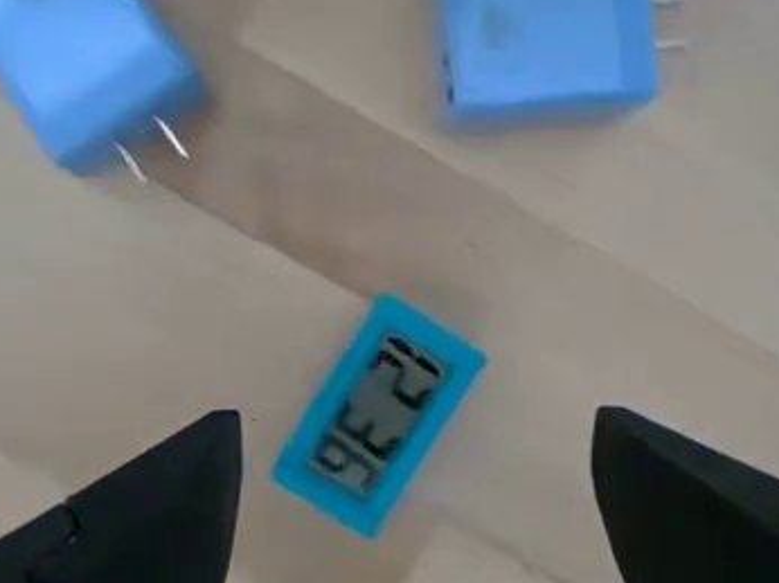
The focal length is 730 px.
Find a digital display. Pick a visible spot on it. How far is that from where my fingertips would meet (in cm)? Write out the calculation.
Where the fingertips would meet: pixel (426, 442), depth ≈ 10.9 cm
Digital display: pixel (392, 390), depth ≈ 20.9 cm
Ahead = object depth - fingertip depth = 20.9 - 10.9 = 10.0 cm
Right of the fingertips ≈ 0.0 cm
Down from the fingertips ≈ 0.2 cm
Straight-line distance = √(ahead² + right² + down²) = √(10.0² + 0.0² + 0.2²) = 10.0 cm
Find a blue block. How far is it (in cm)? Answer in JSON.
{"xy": [86, 59], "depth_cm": 18.8}
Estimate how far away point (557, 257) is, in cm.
22.2
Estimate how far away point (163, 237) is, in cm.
21.7
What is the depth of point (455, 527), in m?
0.224
